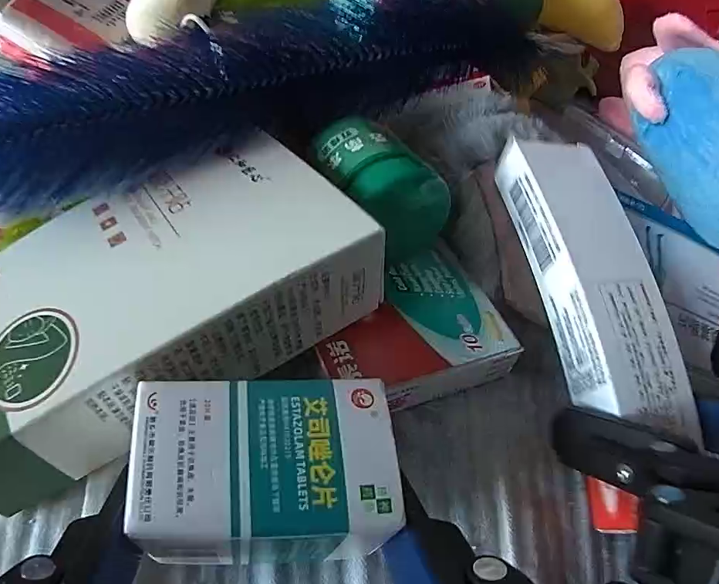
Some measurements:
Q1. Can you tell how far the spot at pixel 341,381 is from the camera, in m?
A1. 0.109 meters or so.

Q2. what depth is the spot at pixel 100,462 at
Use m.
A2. Around 0.117 meters.

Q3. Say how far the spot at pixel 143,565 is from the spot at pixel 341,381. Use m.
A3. They're about 0.079 meters apart.

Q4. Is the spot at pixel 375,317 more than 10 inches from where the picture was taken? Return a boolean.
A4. False

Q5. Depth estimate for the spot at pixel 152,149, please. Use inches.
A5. Estimated at 5.7 inches.

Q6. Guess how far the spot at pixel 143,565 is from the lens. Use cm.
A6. Around 10.8 centimeters.

